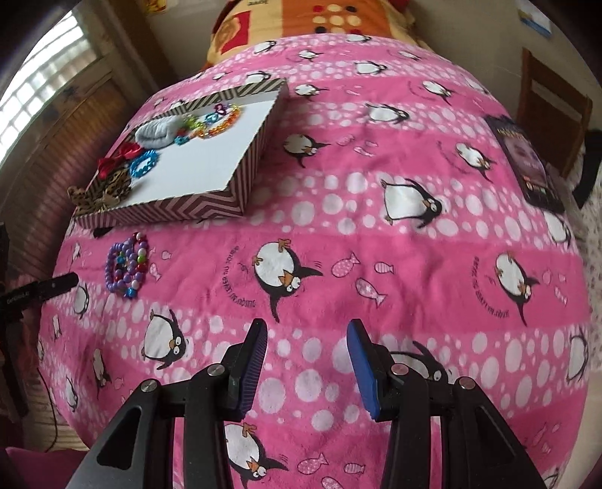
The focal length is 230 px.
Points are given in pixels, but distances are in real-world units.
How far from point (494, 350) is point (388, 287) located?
0.097 metres

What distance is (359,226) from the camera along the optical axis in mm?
170

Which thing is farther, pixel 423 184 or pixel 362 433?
pixel 423 184

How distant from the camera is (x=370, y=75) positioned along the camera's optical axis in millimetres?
252

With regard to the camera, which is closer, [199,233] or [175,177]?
[199,233]

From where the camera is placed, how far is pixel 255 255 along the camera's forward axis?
0.177 metres

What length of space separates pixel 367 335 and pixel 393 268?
2.72 inches

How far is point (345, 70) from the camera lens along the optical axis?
26.6 centimetres

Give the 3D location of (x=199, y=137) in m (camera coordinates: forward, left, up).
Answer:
(0.269, 0.147, 0.183)

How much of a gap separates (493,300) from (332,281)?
12.5cm

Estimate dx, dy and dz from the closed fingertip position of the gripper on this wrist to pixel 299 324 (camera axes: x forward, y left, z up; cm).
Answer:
(2.0, 0.4, -0.2)

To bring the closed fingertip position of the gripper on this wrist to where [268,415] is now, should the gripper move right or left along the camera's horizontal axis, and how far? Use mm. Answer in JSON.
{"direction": "left", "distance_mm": 24}

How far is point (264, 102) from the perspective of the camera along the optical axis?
275mm

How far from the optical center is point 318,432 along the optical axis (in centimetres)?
11.9

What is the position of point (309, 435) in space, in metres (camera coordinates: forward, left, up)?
(0.119, -0.004, -0.107)

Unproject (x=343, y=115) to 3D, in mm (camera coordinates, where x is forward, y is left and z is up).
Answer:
(231, -48, 180)

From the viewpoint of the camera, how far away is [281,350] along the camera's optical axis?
14.5 centimetres

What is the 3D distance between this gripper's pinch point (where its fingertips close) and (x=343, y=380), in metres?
0.042

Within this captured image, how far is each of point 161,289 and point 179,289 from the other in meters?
0.024

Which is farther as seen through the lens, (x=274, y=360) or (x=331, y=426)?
(x=274, y=360)

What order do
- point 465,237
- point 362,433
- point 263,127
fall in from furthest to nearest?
1. point 263,127
2. point 465,237
3. point 362,433

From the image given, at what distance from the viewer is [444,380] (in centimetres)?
11.7

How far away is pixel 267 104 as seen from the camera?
0.892 feet

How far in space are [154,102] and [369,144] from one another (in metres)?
0.574

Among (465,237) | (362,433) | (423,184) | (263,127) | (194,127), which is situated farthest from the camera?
(194,127)

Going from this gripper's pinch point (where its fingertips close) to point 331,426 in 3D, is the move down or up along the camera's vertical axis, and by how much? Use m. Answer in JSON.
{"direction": "down", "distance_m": 0.064}

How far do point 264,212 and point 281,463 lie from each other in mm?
195
